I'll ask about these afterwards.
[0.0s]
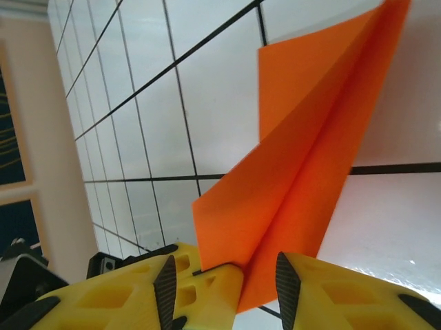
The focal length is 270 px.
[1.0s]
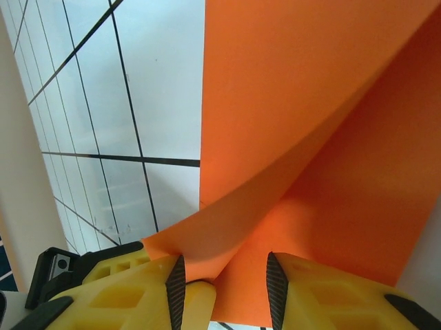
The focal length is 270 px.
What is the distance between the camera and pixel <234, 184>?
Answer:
12.3 centimeters
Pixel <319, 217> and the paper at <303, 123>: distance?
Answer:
3.3 centimeters
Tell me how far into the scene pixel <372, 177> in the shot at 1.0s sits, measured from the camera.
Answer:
7.8 centimeters
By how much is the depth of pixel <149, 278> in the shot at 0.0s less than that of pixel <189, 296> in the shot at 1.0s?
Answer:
4.9 centimeters
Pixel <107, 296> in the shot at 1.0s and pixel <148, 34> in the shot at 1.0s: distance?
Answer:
13.4 centimeters
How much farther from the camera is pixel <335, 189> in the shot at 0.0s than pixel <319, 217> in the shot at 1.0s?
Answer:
3.9 centimeters
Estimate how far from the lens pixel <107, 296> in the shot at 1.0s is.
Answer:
7.0 centimeters
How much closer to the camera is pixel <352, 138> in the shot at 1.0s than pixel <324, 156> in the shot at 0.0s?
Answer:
5.2 centimeters
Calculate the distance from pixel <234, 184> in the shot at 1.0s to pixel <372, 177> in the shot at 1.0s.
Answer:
5.9 centimeters
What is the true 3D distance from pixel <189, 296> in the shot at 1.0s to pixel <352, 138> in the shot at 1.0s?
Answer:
9.4 centimeters
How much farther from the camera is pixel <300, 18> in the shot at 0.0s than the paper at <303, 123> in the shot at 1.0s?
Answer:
4.4 centimeters
